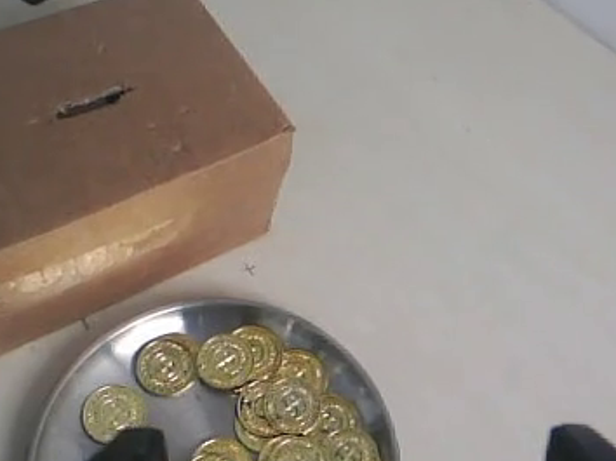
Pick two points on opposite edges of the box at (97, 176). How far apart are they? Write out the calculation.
Real span ≈ 16.5 cm
Endpoints: (28, 23), (148, 286)
Span in the image = √((148 - 28)² + (286 - 23)²) = 289 px
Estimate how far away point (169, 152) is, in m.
0.460
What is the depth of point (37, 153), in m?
0.444
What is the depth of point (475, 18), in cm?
72.2
